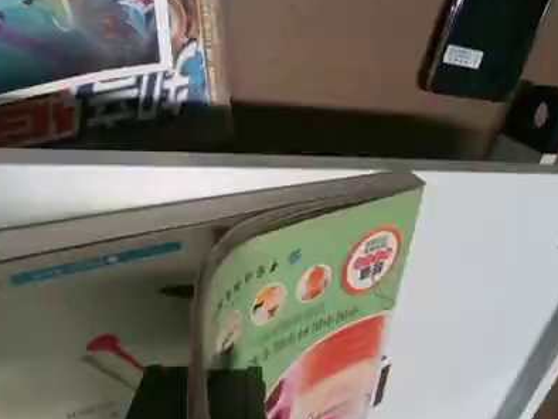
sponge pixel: not in the image
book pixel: (x=319, y=303)
